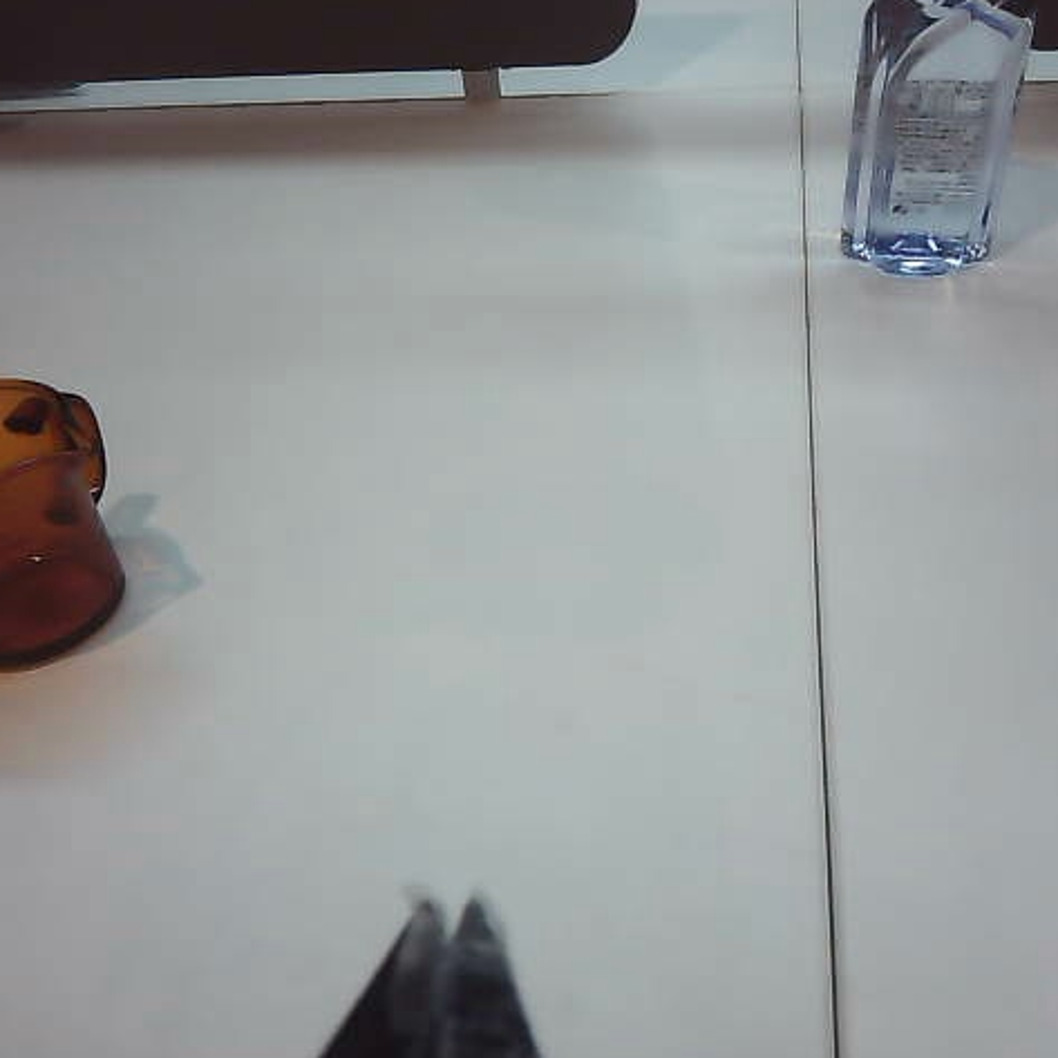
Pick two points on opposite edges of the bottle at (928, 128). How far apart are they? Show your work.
Actual span ≈ 5.9 cm
Edge pixels: (854, 118), (1009, 139)
Span in pixels = √((1009 − 854)² + (139 − 118)²) = 156 px
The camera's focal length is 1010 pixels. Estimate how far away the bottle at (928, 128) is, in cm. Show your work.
Depth = focal length × actual span ÷ span in pixels = 1010 × 5.9 ÷ 156 = 38.2 cm
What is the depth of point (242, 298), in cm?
46.2
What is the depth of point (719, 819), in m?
0.23
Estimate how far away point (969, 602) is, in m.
0.28
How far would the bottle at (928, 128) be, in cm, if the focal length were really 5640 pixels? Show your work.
Depth = focal length × actual span ÷ span in pixels = 5640 × 5.9 ÷ 156 = 213.3 cm
